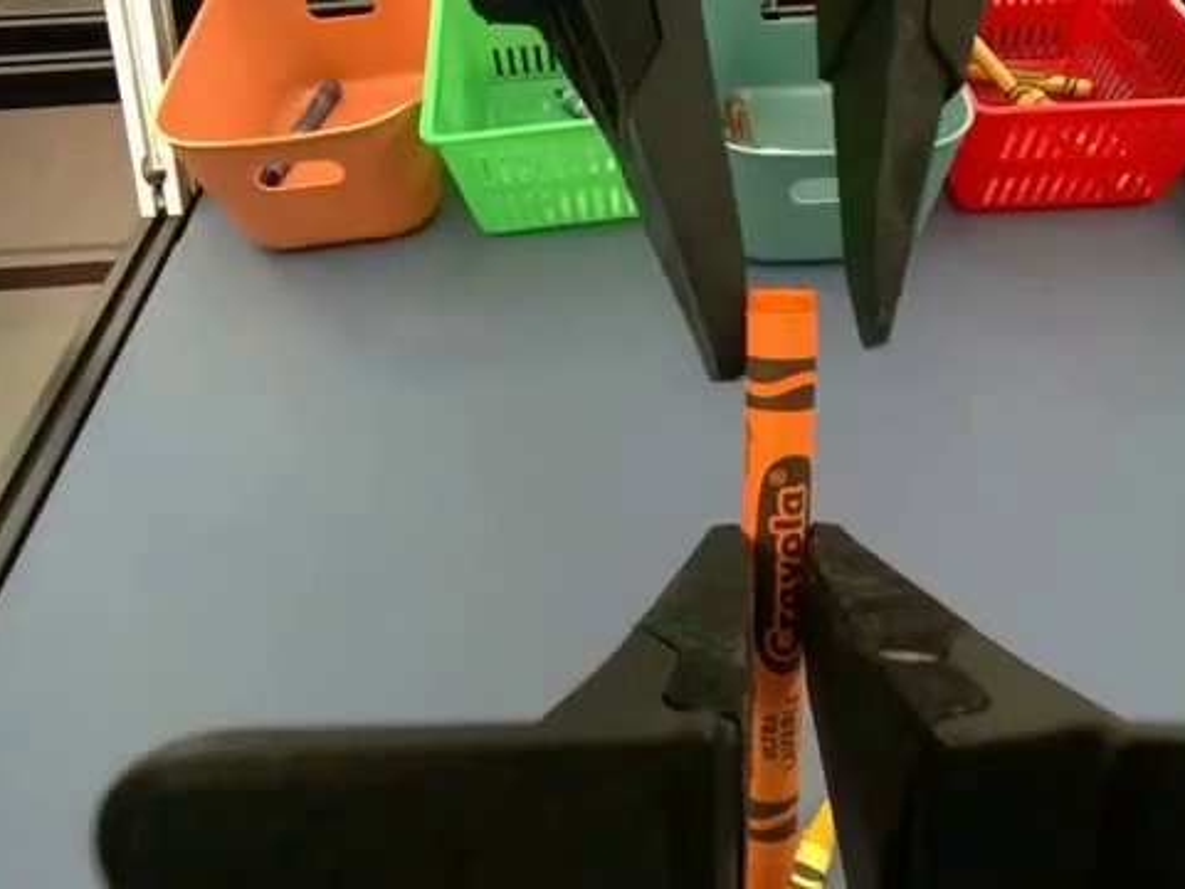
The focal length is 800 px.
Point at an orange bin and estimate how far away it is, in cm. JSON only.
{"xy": [265, 50], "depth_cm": 38.8}
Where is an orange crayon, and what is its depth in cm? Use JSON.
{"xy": [781, 309], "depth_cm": 9.5}
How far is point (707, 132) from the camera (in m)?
0.099
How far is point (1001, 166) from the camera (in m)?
0.326
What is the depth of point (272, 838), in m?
0.035
